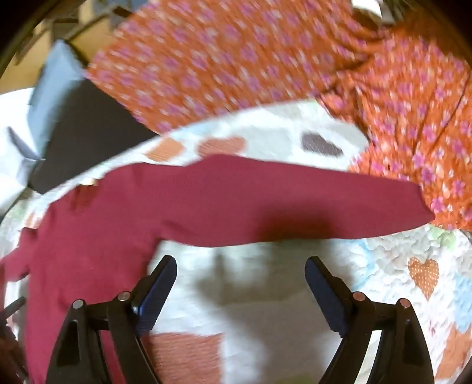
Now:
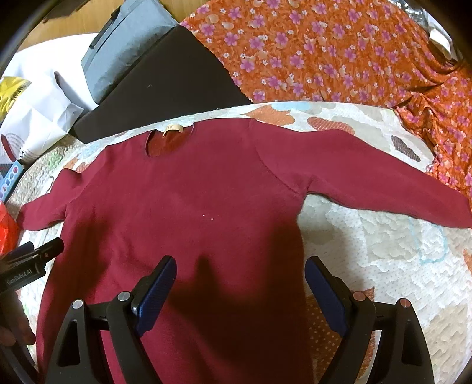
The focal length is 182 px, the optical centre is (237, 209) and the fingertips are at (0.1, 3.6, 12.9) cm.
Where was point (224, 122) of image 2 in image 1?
[119, 171]
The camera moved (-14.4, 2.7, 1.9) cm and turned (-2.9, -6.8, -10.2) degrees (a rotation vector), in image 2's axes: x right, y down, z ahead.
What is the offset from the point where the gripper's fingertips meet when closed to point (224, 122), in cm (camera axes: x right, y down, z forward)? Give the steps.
Same point in image 1: (119, 171)
Lens distortion: too large to triangulate
Depth by eye ≈ 29.2 cm
Right of the camera ≈ -2.3 cm
Down from the camera ≈ -15.2 cm
From the fingertips = (right, down, depth) - fingertips = (-2.3, -15.2, 29.2) - (0.1, 3.6, 12.9) = (-2.4, -18.8, 16.3) cm
Would the fingertips close on that exact spot? no
